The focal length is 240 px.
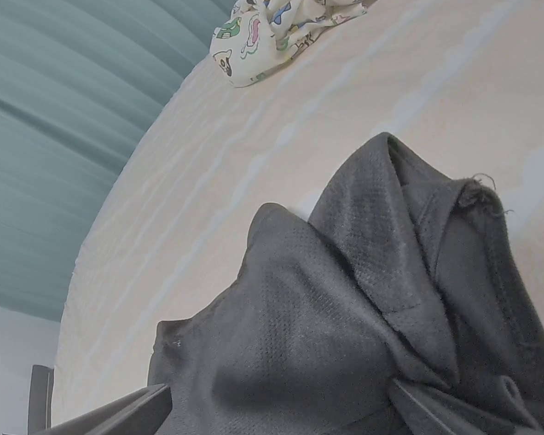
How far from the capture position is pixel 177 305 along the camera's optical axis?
0.18 m

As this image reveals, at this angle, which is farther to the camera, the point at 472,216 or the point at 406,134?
the point at 406,134

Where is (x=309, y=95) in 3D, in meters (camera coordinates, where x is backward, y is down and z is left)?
(-0.196, -0.104, -0.031)

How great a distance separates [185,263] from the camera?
0.655 ft

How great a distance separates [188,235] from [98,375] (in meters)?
0.27

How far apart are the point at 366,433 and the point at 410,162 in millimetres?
108

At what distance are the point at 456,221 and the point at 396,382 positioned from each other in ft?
0.19

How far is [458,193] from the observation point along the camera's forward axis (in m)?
0.07

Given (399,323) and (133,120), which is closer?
(399,323)

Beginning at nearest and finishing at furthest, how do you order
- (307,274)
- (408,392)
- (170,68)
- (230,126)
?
(408,392) → (307,274) → (230,126) → (170,68)

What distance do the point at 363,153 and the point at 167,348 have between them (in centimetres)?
15.1

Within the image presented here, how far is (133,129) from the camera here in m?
1.29

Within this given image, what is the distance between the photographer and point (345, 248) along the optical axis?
0.289 ft

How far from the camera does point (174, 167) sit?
35.8 cm

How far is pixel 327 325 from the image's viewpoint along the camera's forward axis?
0.08 m

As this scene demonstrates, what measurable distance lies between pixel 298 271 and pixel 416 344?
1.93 inches

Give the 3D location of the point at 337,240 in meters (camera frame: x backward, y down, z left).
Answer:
(-0.092, 0.008, -0.026)

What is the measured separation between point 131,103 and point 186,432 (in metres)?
1.56

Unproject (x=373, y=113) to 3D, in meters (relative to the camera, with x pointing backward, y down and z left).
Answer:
(-0.139, -0.066, -0.061)

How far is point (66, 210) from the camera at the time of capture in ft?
4.27

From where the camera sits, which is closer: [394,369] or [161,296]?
[394,369]

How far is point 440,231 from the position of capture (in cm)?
7.1

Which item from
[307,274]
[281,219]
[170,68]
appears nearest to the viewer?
[307,274]
